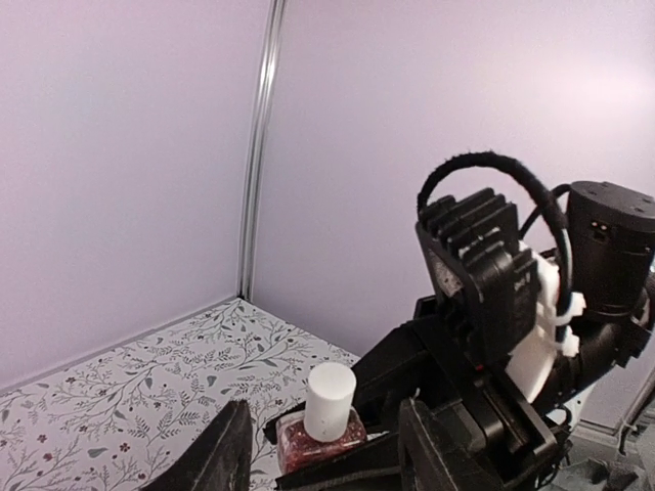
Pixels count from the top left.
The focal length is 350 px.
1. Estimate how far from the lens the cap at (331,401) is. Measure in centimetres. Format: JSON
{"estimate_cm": 10.3}
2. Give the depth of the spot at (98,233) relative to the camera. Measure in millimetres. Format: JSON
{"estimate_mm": 559}
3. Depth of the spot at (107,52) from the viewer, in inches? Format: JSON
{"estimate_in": 18.3}
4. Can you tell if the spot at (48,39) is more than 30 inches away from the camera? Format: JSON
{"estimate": false}
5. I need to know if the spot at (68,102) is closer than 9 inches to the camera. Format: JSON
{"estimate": false}
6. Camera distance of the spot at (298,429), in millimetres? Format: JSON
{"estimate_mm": 124}
